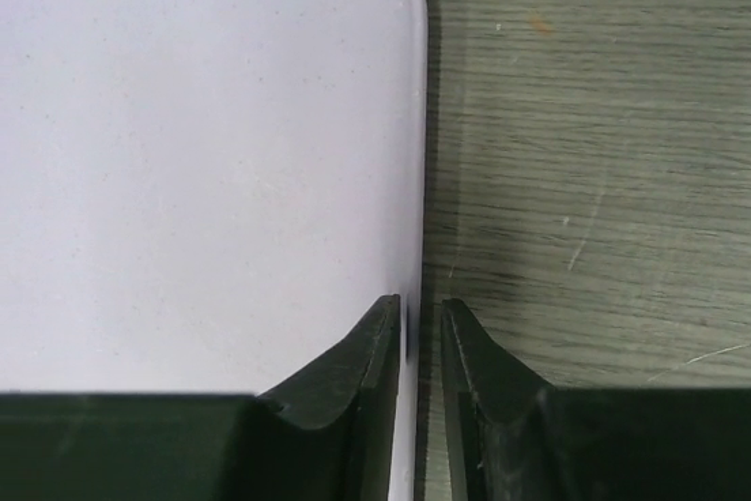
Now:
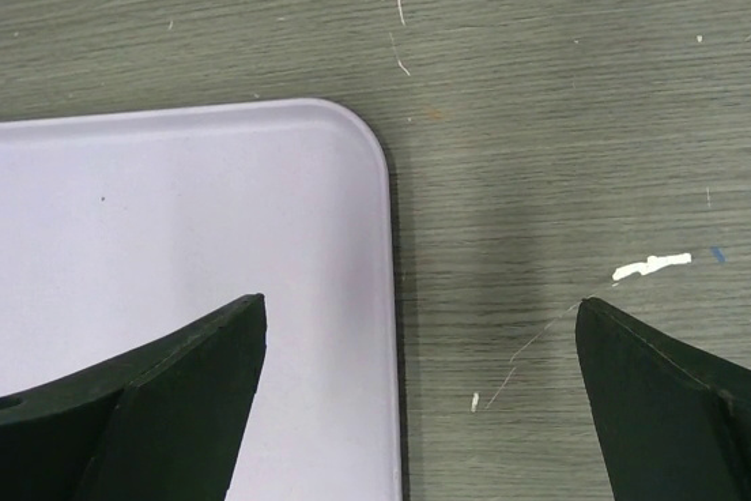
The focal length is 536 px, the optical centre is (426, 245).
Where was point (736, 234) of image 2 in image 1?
out of view
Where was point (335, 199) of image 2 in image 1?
[362, 140]
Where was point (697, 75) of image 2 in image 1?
out of view
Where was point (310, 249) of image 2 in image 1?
[318, 210]
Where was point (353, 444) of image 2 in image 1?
hidden
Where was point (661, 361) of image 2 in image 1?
on the gripper
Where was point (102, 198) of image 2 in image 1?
[20, 84]
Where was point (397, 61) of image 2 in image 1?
out of view
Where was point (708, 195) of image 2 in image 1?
out of view
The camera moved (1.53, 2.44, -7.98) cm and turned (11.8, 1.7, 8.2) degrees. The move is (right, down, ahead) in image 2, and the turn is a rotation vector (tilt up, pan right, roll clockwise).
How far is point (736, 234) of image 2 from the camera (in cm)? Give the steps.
Match in image 1: out of view, so can't triangulate
Depth by eye ≈ 20.9 cm
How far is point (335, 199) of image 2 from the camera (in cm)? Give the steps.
Match in image 1: (362, 140)
Lens distortion: small
With the camera's turn undone = (362, 140) rotated by (-11.8, -1.7, -8.2) degrees = (341, 262)
Parallax in y = 262 − 199 = 63 px
Pixels from centre = 262 − 245 = 17 px
Depth = (focal length × move down − pixels from centre × move ahead) ÷ parallax = (536 × 2.44 − 17 × (-7.98)) ÷ 63 = (1307.84 − (-135.66)) ÷ 63 = 1443.5 ÷ 63 = 22.9 cm
